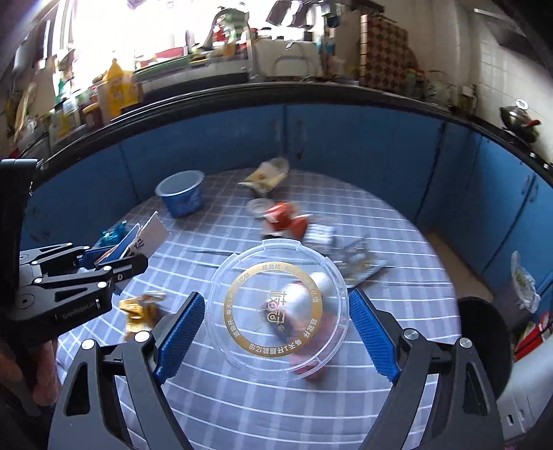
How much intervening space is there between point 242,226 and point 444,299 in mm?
308

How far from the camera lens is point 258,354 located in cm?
10.8

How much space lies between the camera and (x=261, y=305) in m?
0.123

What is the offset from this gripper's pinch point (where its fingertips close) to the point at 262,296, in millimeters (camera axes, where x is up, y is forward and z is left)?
(-1, -3, 10)

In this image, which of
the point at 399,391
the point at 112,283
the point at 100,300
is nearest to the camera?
the point at 399,391

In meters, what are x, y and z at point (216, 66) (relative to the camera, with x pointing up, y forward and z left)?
(0.725, 0.676, 0.259)

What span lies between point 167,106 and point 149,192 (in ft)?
0.670

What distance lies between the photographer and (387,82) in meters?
0.792

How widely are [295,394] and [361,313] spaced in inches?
4.56

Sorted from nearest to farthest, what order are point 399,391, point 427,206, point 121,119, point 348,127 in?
point 399,391 < point 121,119 < point 348,127 < point 427,206

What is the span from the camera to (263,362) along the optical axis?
10.5 centimetres

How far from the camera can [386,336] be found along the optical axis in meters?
0.071

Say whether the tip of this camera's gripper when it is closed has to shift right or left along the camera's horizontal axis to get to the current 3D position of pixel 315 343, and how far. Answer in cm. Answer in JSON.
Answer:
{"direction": "right", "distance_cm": 2.1}

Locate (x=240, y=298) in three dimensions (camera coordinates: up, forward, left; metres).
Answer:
(-0.039, 0.127, 0.023)

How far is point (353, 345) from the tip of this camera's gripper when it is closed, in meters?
0.117

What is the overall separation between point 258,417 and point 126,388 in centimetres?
14.3

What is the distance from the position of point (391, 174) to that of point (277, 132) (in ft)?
1.550

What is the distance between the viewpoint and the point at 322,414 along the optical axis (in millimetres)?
133

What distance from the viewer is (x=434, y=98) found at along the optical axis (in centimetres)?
82.1

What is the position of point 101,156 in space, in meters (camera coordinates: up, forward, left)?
(0.171, 0.324, 0.384)

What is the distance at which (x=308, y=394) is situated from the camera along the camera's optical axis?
0.149m

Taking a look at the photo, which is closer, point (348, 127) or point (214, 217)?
point (214, 217)

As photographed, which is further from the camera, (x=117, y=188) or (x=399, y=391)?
(x=117, y=188)

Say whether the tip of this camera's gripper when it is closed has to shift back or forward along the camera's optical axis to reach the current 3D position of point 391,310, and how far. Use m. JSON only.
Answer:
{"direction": "forward", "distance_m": 0.075}

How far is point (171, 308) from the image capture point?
8.53 inches

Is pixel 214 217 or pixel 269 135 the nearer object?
pixel 214 217

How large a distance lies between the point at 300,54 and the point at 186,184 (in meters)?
0.801
